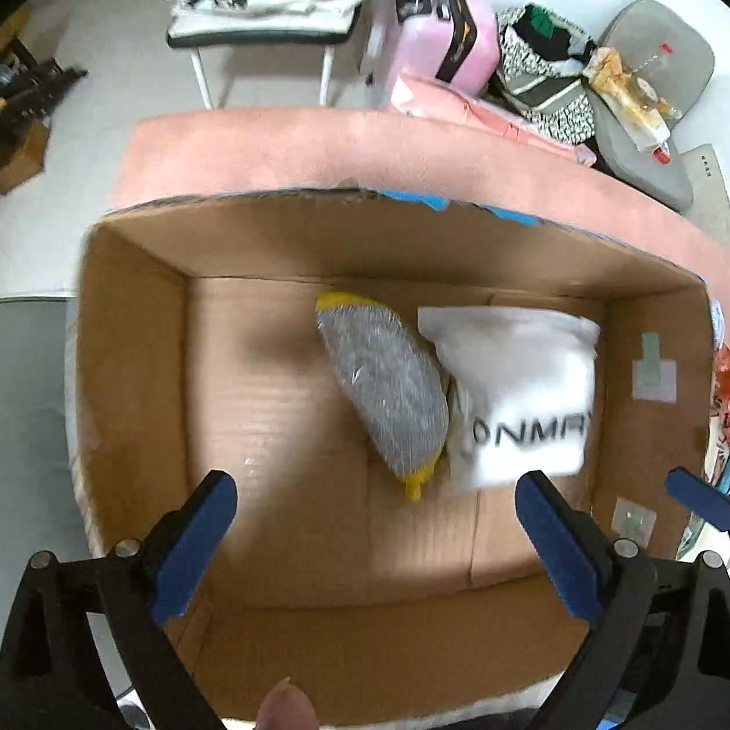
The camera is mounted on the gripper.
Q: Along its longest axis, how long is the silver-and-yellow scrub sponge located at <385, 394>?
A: I make the silver-and-yellow scrub sponge located at <385, 394> about 0.110 m.
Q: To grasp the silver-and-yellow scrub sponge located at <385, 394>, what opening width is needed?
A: Probably around 0.052 m.
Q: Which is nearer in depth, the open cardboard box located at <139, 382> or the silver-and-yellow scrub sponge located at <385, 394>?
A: The open cardboard box, I think.
